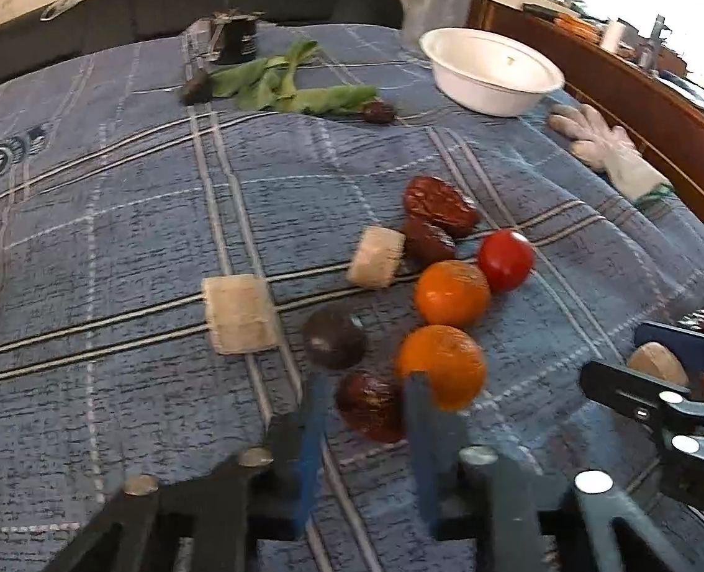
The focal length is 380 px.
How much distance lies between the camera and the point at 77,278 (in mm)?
160

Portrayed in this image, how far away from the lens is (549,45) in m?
0.686

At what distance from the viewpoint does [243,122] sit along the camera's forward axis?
0.790 ft

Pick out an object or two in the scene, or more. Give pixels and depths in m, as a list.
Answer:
- dark round fruit (334, 338): 0.141 m
- dark red date (371, 404): 0.120 m

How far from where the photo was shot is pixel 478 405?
0.143 m

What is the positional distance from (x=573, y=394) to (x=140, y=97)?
0.420 metres

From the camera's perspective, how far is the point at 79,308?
15.0cm

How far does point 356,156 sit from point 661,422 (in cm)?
22.6

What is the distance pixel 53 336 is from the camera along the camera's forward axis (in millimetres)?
138

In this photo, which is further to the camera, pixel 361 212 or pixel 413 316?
pixel 361 212

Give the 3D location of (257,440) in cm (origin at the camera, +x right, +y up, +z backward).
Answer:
(-3.4, -5.5, -12.6)

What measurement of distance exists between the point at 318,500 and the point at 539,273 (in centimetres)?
16.6

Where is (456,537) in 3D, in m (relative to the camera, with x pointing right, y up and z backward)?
(0.021, -0.052, -0.064)

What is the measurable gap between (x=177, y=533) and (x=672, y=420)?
150 mm

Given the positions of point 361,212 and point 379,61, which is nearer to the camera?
point 361,212

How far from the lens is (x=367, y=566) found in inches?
3.92

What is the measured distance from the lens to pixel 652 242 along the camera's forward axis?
0.715 feet

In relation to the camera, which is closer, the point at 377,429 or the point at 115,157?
the point at 377,429
